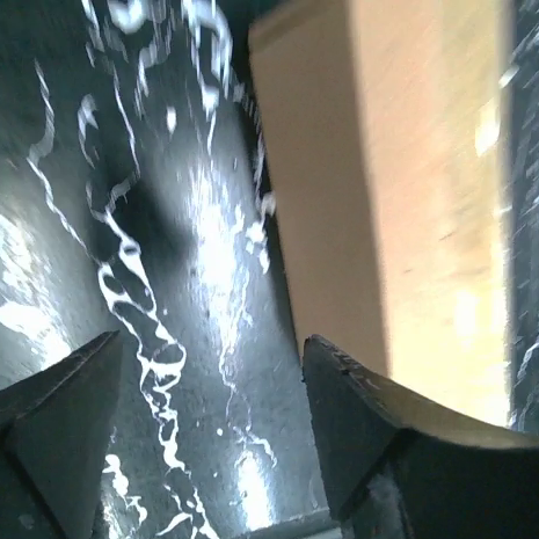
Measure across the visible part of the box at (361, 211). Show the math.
Actual span ≈ 10.2 cm
Opposite edges: (277, 212), (505, 211)
Apparent span = √((505 - 277)² + (212 - 211)²) = 228 px
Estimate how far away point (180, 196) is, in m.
0.23
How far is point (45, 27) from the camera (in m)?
0.19
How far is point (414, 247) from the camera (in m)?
0.16
